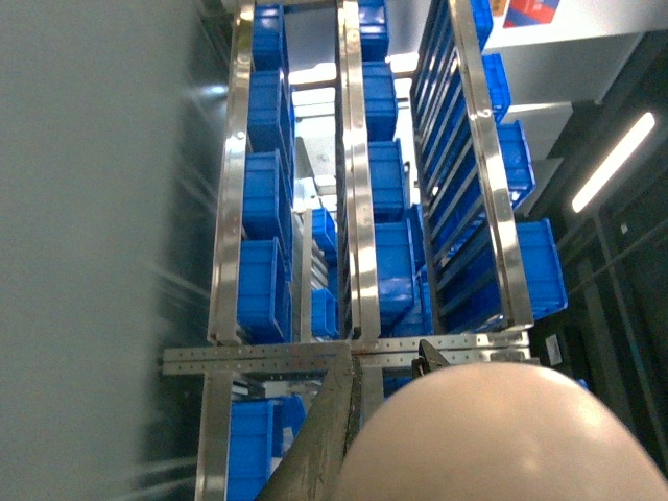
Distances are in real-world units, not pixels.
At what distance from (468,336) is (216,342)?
96.7 centimetres

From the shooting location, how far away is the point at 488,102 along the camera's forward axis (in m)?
1.801

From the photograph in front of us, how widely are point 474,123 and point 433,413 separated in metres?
1.882

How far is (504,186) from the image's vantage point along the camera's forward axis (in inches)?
65.05

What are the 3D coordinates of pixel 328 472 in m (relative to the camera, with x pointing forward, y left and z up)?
(0.071, 0.002, -0.036)

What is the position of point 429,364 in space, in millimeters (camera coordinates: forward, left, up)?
(99, -21, -25)

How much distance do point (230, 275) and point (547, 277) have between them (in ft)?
3.991

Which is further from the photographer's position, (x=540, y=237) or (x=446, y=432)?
(x=540, y=237)

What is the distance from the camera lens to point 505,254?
155.5 cm

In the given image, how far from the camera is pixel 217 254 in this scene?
1687mm

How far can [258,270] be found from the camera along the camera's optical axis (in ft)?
5.614

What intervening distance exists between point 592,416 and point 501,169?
1.762 metres

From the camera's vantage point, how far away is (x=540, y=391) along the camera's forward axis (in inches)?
2.75

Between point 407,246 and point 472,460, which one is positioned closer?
point 472,460

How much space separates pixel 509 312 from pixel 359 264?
566mm

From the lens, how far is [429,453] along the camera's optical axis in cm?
6.6

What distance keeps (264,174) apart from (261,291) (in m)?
0.538

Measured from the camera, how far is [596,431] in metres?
0.064

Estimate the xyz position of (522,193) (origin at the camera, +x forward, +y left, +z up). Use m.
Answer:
(1.776, -0.766, 0.284)

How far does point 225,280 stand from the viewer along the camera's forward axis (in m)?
1.664

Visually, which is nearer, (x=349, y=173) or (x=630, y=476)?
(x=630, y=476)
